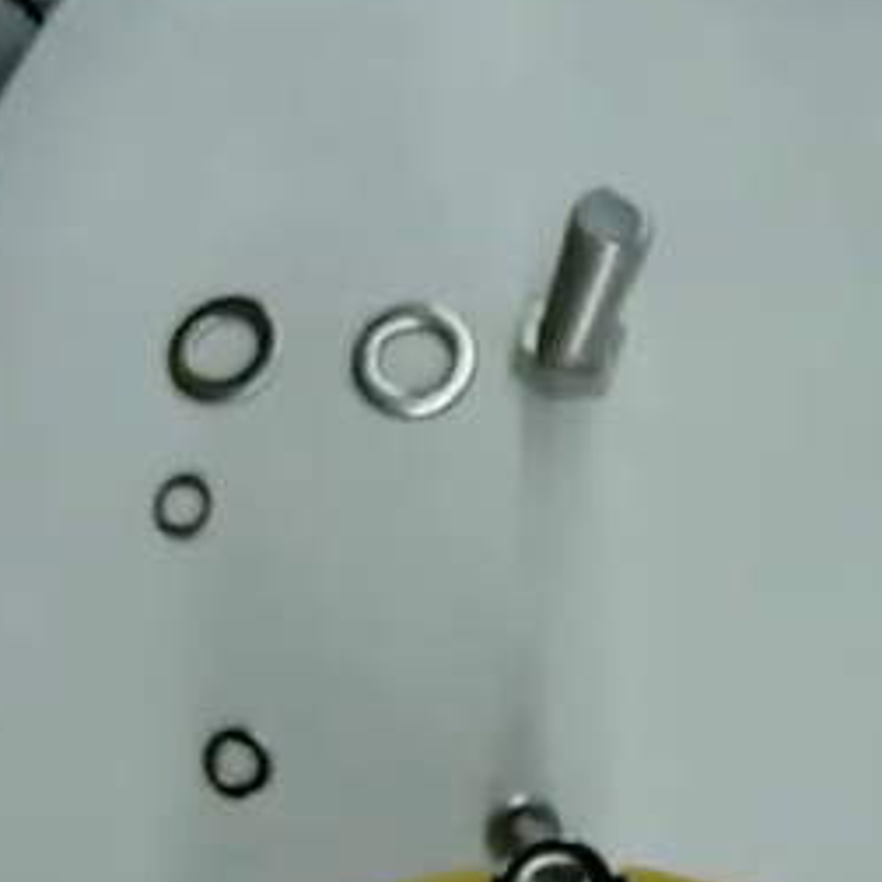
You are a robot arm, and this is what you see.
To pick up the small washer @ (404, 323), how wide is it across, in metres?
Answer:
0.035 metres
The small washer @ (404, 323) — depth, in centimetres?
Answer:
21.0 centimetres
